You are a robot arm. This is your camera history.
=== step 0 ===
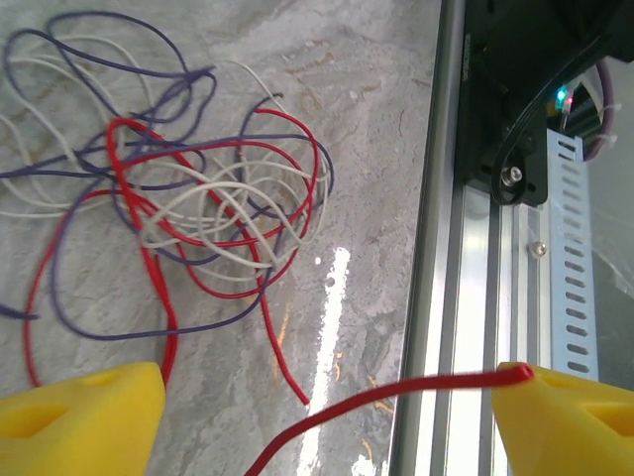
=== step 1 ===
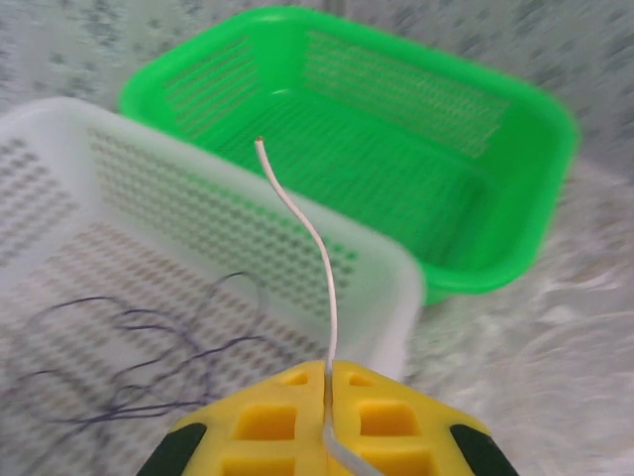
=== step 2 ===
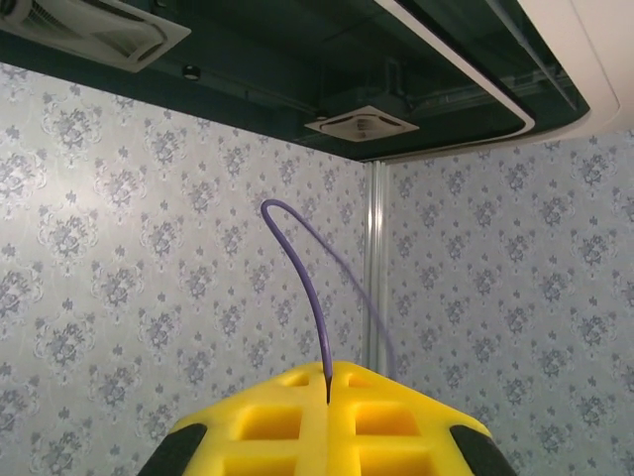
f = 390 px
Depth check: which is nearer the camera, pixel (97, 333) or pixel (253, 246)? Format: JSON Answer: {"estimate": "pixel (97, 333)"}
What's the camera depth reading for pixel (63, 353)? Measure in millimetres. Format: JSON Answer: {"estimate_mm": 459}
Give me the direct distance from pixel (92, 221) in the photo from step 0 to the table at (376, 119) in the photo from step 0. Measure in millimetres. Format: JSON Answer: {"estimate_mm": 165}
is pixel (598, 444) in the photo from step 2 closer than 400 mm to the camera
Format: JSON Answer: {"estimate": false}
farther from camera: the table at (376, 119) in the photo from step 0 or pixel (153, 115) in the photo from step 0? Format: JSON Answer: {"estimate": "table at (376, 119) in the photo from step 0"}
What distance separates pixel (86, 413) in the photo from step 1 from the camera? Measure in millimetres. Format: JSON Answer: {"estimate_mm": 269}
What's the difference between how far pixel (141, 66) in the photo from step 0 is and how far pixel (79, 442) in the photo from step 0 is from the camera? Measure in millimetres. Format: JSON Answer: {"estimate_mm": 131}
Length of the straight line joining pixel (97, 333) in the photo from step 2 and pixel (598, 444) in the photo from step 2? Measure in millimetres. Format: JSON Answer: {"estimate_mm": 764}
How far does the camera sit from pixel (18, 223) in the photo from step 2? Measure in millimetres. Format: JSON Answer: {"estimate_mm": 427}
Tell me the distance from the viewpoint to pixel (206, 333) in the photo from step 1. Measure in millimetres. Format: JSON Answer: {"estimate_mm": 309}
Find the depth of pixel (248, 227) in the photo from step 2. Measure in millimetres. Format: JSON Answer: {"estimate_mm": 657}
